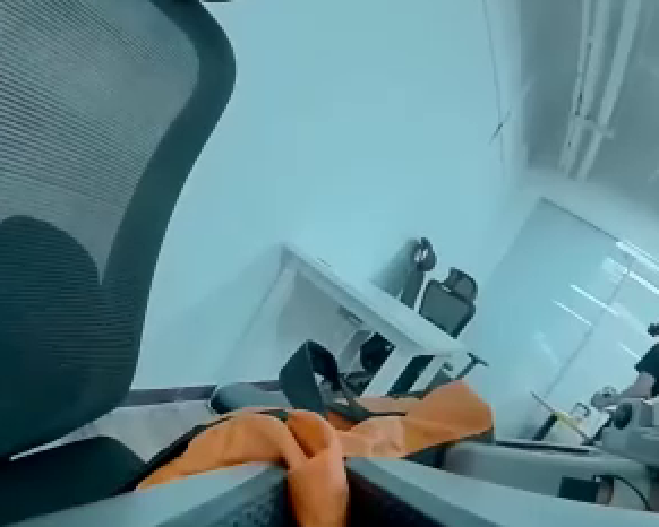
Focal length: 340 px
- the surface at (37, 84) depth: 0.7 ft
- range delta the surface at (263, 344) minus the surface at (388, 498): 4.5 ft
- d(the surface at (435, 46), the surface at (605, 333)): 10.0 ft
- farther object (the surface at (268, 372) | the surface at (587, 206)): the surface at (587, 206)
